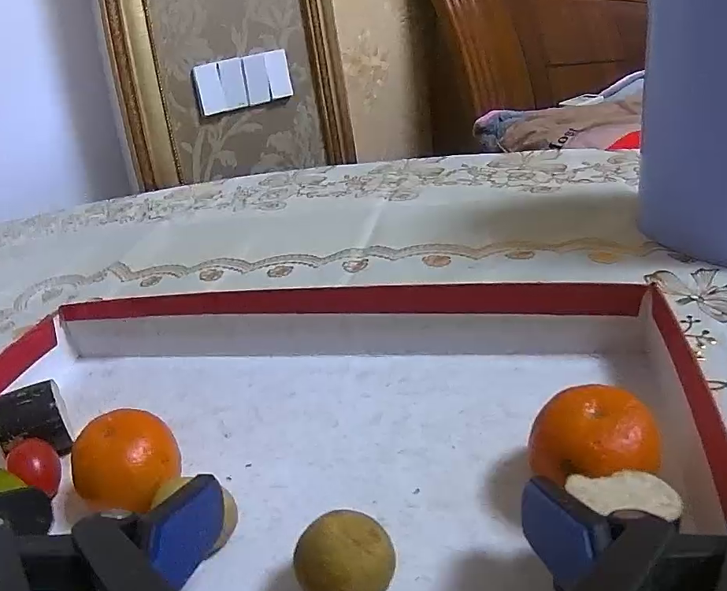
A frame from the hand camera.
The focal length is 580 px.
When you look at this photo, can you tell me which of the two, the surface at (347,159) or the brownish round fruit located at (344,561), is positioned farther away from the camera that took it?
That would be the surface at (347,159).
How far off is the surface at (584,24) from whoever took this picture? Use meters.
I'd estimate 1.312 m.
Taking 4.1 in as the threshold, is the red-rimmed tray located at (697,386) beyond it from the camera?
yes
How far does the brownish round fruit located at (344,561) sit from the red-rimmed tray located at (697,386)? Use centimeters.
It comes to 13.0 cm.
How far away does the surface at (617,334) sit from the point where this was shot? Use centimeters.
It's about 24.4 cm away.
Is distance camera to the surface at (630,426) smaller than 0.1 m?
no
